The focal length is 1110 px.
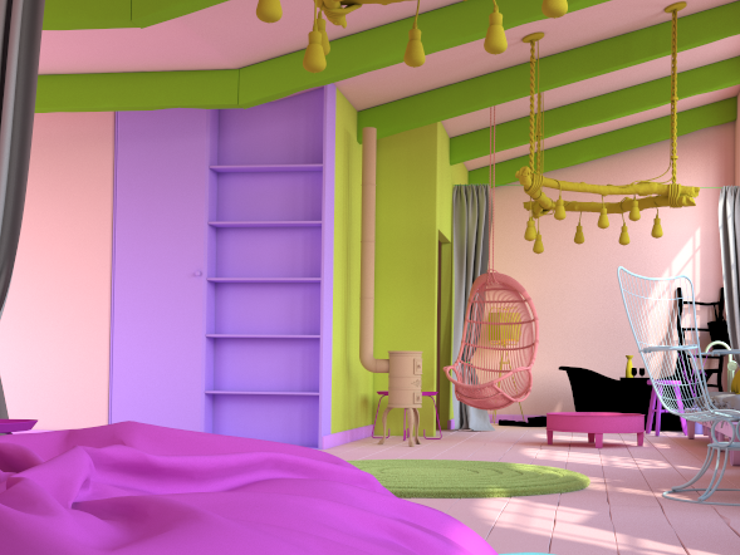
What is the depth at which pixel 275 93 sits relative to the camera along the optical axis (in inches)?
336

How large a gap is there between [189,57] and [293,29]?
827 mm

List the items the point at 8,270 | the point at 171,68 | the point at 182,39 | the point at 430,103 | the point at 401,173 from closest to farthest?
the point at 8,270, the point at 182,39, the point at 171,68, the point at 430,103, the point at 401,173

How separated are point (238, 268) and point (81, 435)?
6689 mm

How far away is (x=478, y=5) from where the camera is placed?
8.29 metres

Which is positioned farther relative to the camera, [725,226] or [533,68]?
[725,226]

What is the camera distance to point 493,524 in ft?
15.4

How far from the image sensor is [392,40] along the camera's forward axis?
8.40 metres

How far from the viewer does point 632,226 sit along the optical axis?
14.1m

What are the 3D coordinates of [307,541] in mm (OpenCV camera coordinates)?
(-108, 454, 1897)

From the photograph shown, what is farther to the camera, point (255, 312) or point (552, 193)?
point (552, 193)

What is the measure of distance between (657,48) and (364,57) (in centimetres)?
310

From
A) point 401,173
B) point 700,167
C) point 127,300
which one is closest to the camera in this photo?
point 127,300

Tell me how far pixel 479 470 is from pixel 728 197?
662 centimetres

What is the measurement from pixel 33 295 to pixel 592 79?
5.85 meters

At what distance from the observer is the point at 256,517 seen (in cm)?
200

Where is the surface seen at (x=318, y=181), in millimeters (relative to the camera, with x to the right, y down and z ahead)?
(-431, -808, 9495)

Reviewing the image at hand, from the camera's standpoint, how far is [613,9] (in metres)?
9.34

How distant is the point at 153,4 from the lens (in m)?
6.59

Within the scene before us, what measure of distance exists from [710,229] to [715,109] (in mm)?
1481

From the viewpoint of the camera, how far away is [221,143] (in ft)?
31.8

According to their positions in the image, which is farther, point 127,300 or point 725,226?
point 725,226

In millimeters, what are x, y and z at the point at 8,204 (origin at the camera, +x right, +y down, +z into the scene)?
(-1549, -312, 4871)
